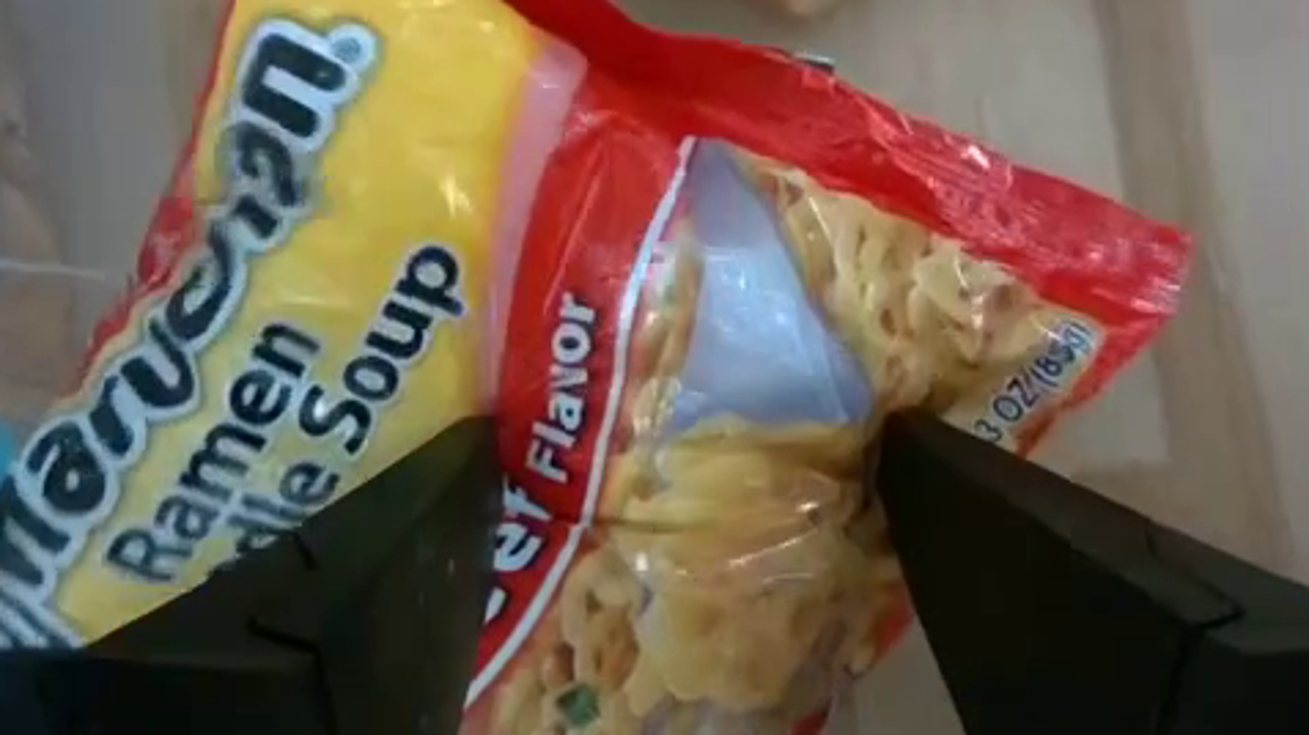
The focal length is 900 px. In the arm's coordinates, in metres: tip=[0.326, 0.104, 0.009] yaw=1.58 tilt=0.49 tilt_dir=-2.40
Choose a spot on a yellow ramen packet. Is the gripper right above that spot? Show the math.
Yellow ramen packet: pixel (574, 346)
Going straight down, the gripper lands at: (708, 470)
Gap right in the picture ≈ -0.011 m
Gap up in the picture ≈ 0.015 m
Picture right, in the arm's axes = (cos(yaw), sin(yaw)) = (cos(1.58), sin(1.58)) = (-0.009, 1.000)
Picture up, in the arm's axes = (-sin(yaw), cos(yaw)) = (-1.000, -0.009)
Move = gap right × picture right + gap up × picture up = -0.011 × (-0.009, 1.000) + 0.015 × (-1.000, -0.009) = (-0.015, -0.011) m
Target = tip + move = (0.326, 0.104) + (-0.015, -0.011) = (0.311, 0.093) m
Distance to move = √((-0.015)² + (-0.011)²) = 0.019 m
Lined up (within 0.02 m)? 0.019 < 0.02, so yes
